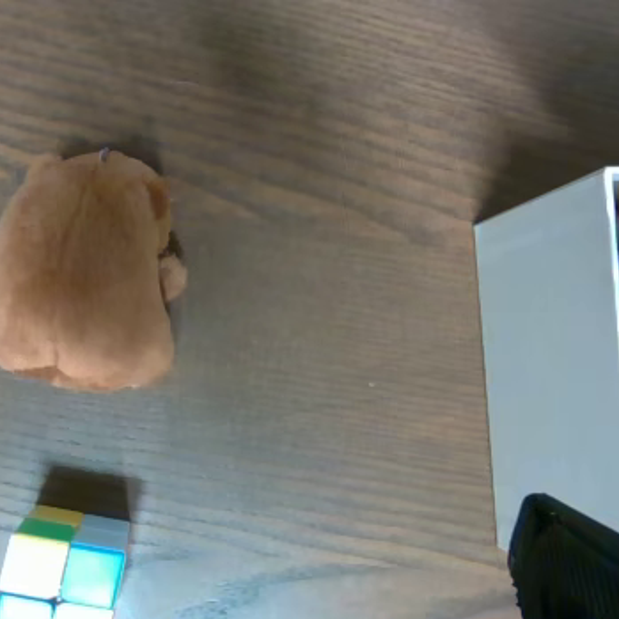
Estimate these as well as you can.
lateral move to align with the brown plush toy: left 5.9 cm
the brown plush toy depth: 22.6 cm
